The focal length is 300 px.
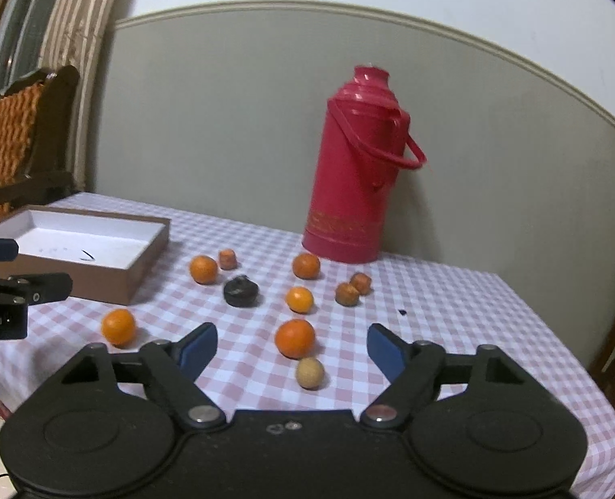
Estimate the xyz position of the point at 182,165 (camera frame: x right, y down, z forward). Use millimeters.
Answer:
(-319, -218, 705)

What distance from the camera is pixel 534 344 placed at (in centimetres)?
34.9

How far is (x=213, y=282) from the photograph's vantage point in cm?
38.9

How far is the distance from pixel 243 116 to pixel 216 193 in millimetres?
201

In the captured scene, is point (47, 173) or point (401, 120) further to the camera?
point (47, 173)

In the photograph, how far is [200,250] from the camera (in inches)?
19.30

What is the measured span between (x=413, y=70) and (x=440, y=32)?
5.42 inches

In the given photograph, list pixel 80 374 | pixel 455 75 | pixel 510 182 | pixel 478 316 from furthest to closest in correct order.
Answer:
1. pixel 510 182
2. pixel 455 75
3. pixel 478 316
4. pixel 80 374

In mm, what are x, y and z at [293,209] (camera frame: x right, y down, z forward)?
(-33, -94, 697)

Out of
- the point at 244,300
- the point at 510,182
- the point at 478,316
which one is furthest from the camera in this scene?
the point at 510,182

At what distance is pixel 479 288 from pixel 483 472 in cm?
59.9

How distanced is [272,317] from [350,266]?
0.24m

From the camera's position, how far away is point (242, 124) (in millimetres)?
656

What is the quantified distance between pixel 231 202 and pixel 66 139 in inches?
23.45

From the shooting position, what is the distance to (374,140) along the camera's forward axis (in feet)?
1.58

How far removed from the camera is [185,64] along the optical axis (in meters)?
0.63

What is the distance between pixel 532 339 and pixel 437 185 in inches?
15.63

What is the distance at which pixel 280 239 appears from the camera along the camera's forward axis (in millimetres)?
615

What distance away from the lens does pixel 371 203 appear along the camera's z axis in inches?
20.56

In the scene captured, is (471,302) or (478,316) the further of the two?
(471,302)

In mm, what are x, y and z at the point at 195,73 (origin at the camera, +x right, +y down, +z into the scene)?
(-277, -449, 630)

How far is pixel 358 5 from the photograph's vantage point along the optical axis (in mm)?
530

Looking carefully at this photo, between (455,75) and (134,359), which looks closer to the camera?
(134,359)
